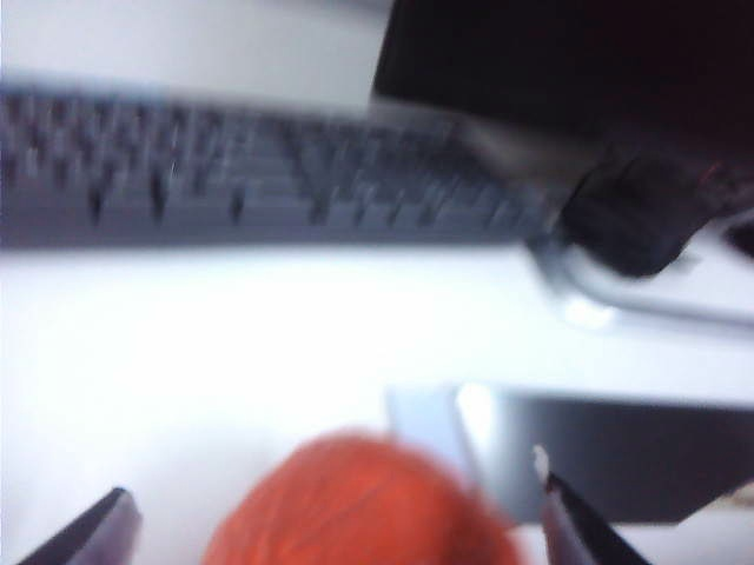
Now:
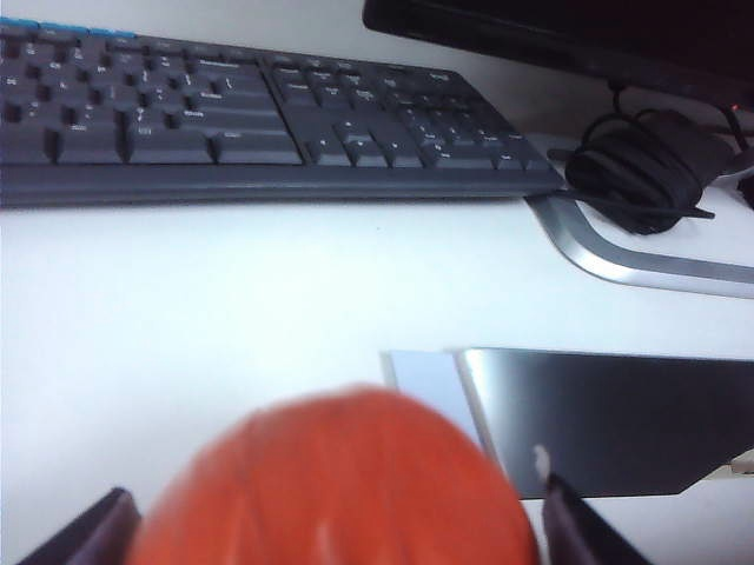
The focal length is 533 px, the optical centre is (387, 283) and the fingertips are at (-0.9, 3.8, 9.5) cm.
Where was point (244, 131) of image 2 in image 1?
[265, 178]
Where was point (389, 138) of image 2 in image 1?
[396, 185]
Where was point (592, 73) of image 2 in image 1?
[584, 132]
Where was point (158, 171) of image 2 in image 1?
[188, 217]
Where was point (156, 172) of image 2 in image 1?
[186, 218]
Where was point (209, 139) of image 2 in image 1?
[233, 187]
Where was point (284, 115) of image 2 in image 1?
[301, 164]
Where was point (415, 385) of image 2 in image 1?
[412, 421]
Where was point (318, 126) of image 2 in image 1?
[332, 174]
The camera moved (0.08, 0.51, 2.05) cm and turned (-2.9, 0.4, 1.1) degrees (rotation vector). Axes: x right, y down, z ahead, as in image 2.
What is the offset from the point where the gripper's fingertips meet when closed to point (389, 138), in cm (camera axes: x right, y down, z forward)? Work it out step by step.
In image 1: (396, 185)
Lens distortion: small
Corrected for the turn = (396, 185) rotated by (2.9, -0.4, -1.1) degrees = (390, 157)
Disparity in y = 157 - 138 = 19 px
Pixels from centre = 157 - 283 = -126 px
Depth = (focal length * move down - pixels from centre * move ahead) / disparity = (533 * 0.51 - (-126) * 2.05) / 19 = (271.83 - (-258.3)) / 19 = 530.13 / 19 = 27.9 cm
Right of the camera = (x - centre x) * depth / focal length = (389 - 387) * 27.9 / 533 = 0.1 cm
Down from the camera = (y - centre y) * depth / focal length = (138 - 283) * 27.9 / 533 = -7.6 cm
From the fingertips = (right, down, depth) - fingertips = (0.1, -7.6, 27.9) - (-0.9, 3.8, 9.5) = (1.0, -11.4, 18.4) cm
Between the fingers? no
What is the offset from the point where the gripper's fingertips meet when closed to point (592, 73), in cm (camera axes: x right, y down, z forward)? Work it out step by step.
In image 1: (584, 132)
Lens distortion: small
Corrected for the turn = (584, 132) rotated by (2.9, -0.4, -1.1) degrees = (580, 99)
Disparity in y = 99 - 73 = 26 px
Pixels from centre = 99 - 283 = -184 px
Depth = (focal length * move down - pixels from centre * move ahead) / disparity = (533 * 0.51 - (-184) * 2.05) / 26 = (271.83 - (-377.2)) / 26 = 649.03 / 26 = 25.0 cm
Right of the camera = (x - centre x) * depth / focal length = (592 - 387) * 25.0 / 533 = 9.6 cm
Down from the camera = (y - centre y) * depth / focal length = (73 - 283) * 25.0 / 533 = -9.8 cm
From the fingertips = (right, down, depth) - fingertips = (9.6, -9.8, 25.0) - (-0.9, 3.8, 9.5) = (10.5, -13.6, 15.5) cm
Between the fingers? no
